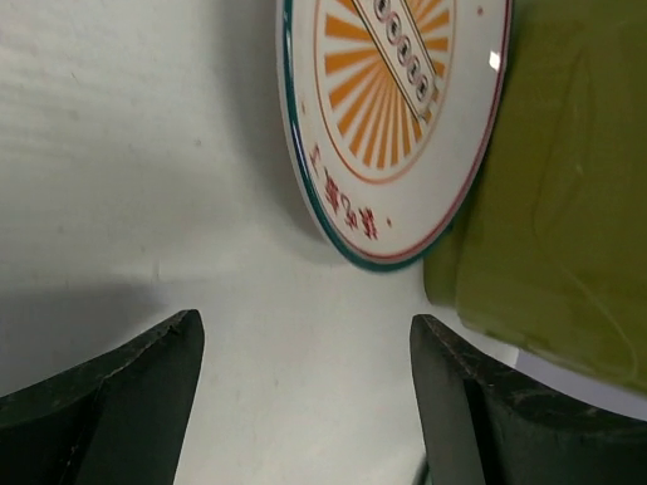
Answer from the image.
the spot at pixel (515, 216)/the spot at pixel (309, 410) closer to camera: The spot at pixel (309, 410).
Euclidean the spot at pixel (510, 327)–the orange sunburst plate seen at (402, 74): 6.5 inches.
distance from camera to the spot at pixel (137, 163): 5.5 inches.
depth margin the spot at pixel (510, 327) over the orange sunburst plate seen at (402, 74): 2.4 inches.
